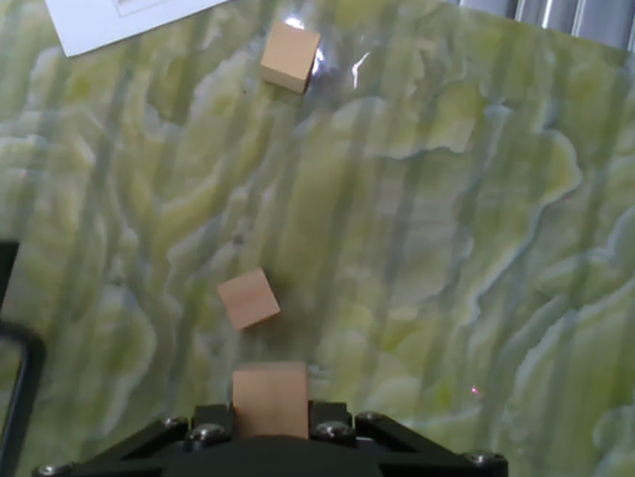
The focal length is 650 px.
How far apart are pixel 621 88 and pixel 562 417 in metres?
0.218

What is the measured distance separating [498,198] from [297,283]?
5.61 inches

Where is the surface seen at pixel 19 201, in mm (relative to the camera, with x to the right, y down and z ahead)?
(-190, -24, 406)

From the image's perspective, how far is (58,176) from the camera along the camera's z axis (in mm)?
409

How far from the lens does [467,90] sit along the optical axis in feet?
1.421

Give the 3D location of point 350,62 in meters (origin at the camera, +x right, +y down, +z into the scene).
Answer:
(0.022, -0.115, 0.428)

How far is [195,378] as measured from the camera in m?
0.409

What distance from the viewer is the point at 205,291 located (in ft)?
1.354

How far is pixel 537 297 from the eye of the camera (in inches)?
16.89

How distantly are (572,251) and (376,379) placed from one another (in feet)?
0.498

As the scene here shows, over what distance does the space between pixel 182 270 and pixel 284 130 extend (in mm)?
112

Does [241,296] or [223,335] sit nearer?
[241,296]

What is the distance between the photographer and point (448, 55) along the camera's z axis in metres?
0.433

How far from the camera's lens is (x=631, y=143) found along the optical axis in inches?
17.33

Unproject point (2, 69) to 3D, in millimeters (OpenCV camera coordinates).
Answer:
(-203, -108, 409)

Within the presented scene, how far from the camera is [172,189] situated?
0.414 meters

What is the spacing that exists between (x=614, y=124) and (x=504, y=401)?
194 millimetres

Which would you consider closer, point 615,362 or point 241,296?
point 241,296

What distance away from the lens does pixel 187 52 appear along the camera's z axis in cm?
42.0

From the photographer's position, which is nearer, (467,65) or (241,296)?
(241,296)

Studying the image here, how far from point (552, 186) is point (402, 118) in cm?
10.7
